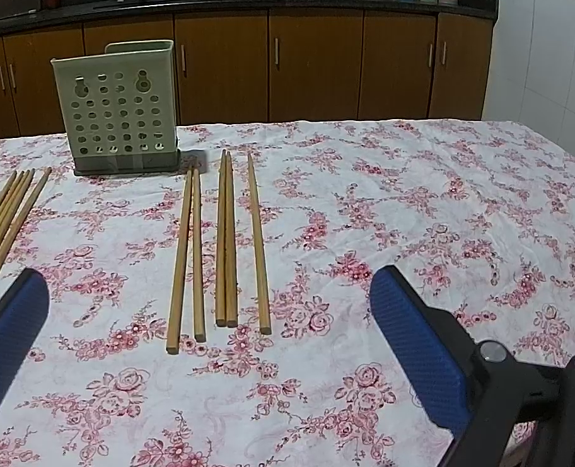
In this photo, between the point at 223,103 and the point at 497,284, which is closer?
the point at 497,284

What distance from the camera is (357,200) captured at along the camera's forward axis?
1.324 feet

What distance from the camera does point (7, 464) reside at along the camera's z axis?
0.480ft

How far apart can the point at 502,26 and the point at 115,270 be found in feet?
6.58

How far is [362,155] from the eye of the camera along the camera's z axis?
49.6 centimetres

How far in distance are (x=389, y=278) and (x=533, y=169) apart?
0.52 m

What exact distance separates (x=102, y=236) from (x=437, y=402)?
1.035 feet

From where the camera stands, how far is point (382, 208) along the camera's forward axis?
38.9cm

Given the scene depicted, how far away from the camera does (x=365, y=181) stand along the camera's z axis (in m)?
0.44

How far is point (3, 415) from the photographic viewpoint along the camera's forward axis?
0.17 meters

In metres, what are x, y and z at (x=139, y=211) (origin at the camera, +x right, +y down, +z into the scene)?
(-0.144, -0.019, 0.360)

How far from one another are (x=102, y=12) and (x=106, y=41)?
0.414 ft

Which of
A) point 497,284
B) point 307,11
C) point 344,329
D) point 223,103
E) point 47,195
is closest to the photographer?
point 344,329

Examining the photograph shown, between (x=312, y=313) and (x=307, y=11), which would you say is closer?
(x=312, y=313)

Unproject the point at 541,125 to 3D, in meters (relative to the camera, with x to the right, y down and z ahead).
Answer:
(1.191, -0.415, 1.451)

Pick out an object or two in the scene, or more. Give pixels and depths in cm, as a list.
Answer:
- pale green perforated utensil holder (122,112): 37.7 cm
- table (465,225): 36.8 cm

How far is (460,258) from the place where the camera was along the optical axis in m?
0.33

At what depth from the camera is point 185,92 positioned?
4.842 ft
